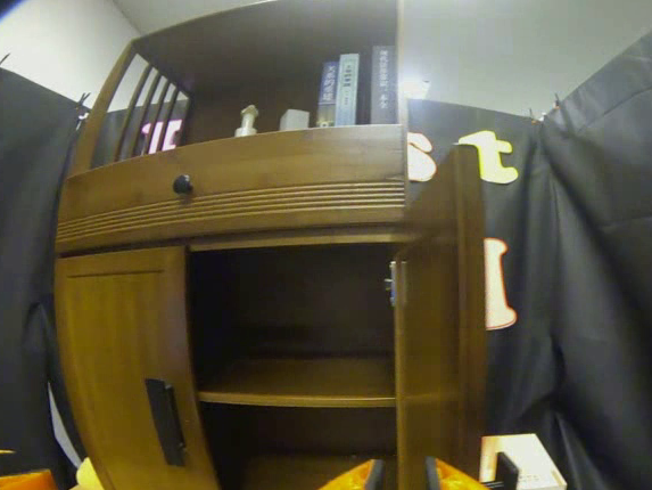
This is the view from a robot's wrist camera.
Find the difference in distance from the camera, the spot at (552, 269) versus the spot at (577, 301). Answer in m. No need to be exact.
0.20 meters
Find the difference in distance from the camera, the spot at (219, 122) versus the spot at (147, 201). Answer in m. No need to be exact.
0.47 meters
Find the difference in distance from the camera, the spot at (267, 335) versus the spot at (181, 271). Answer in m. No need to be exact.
0.30 meters
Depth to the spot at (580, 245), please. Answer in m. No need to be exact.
0.92 meters
